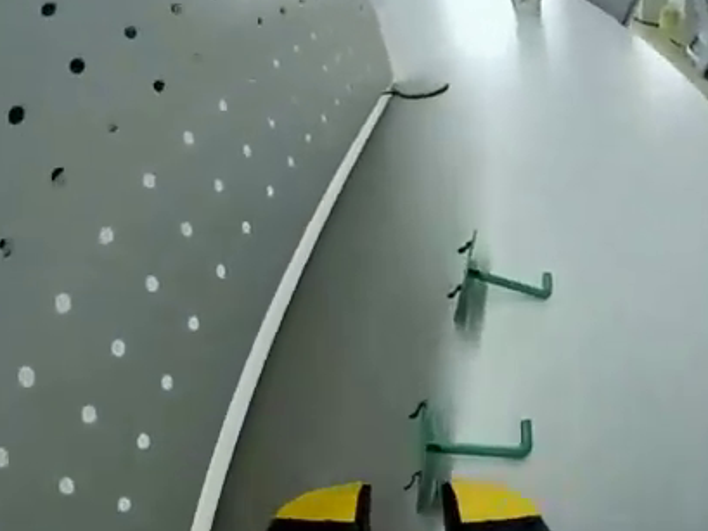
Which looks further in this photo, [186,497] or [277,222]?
[277,222]

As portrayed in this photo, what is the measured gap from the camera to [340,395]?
0.485 feet

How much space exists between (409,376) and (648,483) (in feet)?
0.352

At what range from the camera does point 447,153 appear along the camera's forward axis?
0.791ft

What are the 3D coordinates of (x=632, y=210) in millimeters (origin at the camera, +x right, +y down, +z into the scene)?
(155, -37, 162)

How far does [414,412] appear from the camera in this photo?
13.3 cm

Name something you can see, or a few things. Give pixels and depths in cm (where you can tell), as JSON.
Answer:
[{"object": "counter", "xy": [656, 322], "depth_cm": 11.9}, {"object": "pegboard", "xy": [68, 236]}]

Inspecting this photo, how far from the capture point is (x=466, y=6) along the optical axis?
638mm

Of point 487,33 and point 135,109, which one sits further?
point 487,33

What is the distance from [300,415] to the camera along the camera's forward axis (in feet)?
0.481

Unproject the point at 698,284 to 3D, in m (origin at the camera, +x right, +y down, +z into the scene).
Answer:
(0.168, 0.003, 0.121)

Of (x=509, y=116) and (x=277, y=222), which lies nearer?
(x=277, y=222)

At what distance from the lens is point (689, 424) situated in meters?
0.087

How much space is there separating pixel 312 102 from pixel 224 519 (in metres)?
0.226

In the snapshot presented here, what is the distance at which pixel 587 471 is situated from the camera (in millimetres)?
95

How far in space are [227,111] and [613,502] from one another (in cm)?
21.8

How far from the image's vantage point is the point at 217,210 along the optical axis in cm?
14.6
